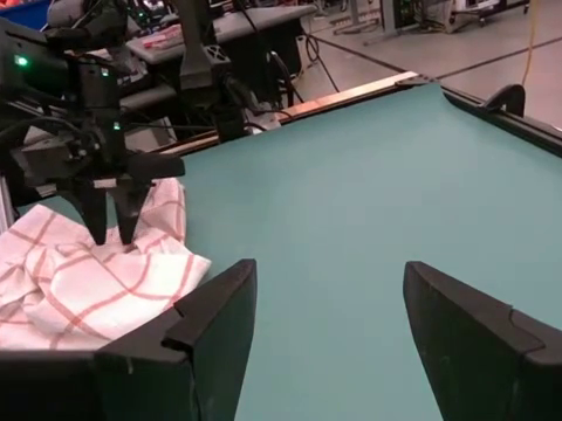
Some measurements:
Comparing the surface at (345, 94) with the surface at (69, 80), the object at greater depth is the surface at (345, 94).
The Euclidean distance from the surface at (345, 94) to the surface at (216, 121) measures 10.9 in.
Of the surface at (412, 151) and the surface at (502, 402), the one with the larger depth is the surface at (412, 151).
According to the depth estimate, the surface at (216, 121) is 26.1 in from the camera.
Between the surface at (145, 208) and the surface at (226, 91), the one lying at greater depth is the surface at (226, 91).
